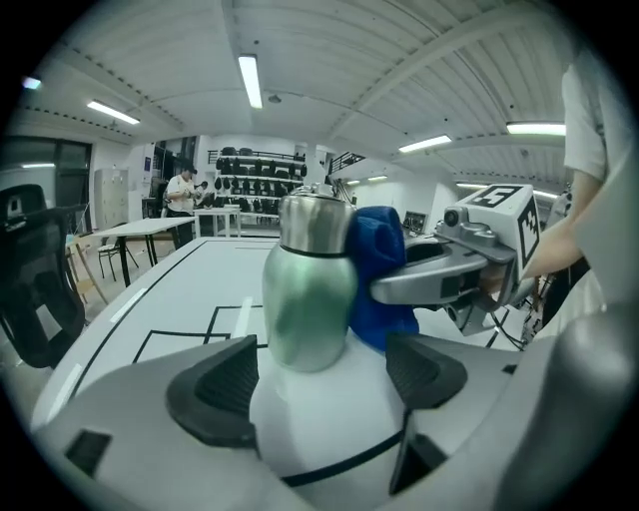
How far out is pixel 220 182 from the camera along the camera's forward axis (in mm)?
2587

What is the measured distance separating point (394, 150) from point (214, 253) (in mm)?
4506

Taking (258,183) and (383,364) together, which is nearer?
(383,364)

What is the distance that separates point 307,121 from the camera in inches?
102.17

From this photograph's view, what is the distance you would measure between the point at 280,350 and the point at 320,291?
0.067m

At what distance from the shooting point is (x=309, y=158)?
3327 mm

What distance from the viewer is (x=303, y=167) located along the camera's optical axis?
2961mm

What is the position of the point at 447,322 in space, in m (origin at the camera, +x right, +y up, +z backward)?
(0.186, -0.097, -0.173)

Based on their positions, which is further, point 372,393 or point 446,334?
point 446,334

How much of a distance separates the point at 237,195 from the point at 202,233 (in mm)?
1389

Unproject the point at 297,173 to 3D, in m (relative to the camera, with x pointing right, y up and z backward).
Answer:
(-0.544, 1.857, -3.052)

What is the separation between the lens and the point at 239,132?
8.693 ft

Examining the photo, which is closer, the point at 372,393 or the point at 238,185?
the point at 372,393

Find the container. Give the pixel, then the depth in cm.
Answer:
[308, 290], 8.8 cm

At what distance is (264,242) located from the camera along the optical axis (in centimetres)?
44.0

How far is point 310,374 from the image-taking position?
4.21 inches

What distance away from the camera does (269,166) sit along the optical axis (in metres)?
2.797

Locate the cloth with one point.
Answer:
(380, 269)

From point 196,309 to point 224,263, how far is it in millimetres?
141
